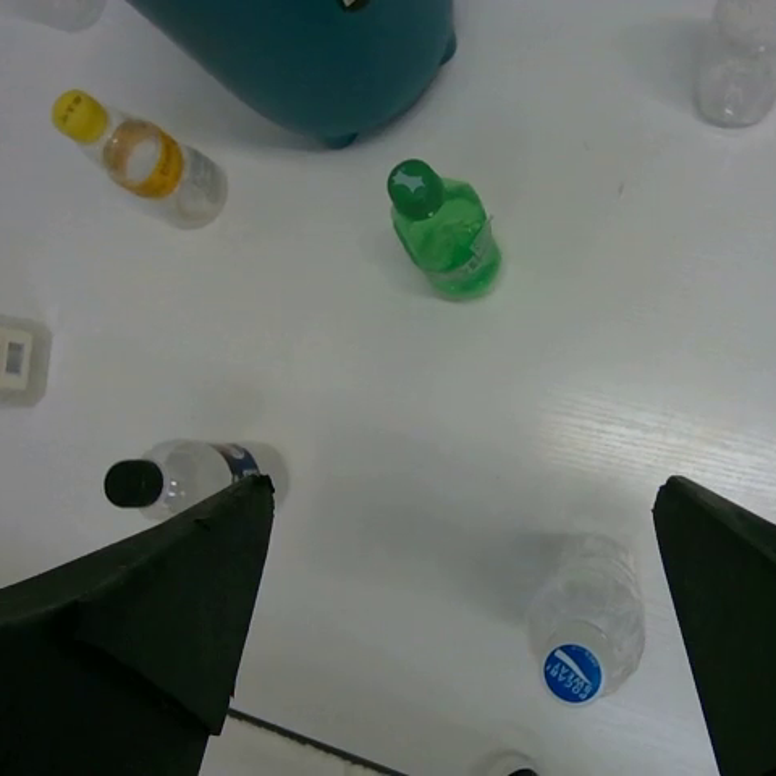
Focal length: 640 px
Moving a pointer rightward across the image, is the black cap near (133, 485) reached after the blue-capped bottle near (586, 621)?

no

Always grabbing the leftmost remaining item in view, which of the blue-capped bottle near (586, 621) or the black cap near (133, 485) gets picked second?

the blue-capped bottle

